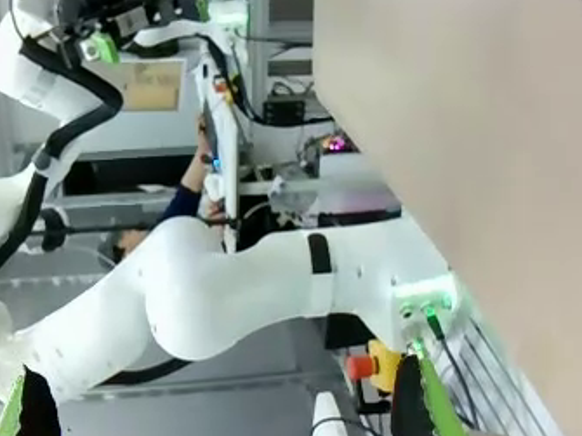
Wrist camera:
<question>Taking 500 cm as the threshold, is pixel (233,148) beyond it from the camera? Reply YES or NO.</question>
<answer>NO</answer>
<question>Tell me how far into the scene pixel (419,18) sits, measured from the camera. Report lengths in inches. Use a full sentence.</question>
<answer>In camera coordinates, pixel (419,18) has a depth of 21.1 in.</answer>
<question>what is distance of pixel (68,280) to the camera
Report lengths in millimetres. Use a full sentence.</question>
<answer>Relative to the camera, pixel (68,280) sits at a depth of 4643 mm.</answer>
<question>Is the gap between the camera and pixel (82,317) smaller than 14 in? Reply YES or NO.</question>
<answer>NO</answer>
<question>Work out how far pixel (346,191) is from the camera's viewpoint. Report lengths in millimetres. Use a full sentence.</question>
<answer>Pixel (346,191) lies at roughly 2441 mm from the camera.</answer>
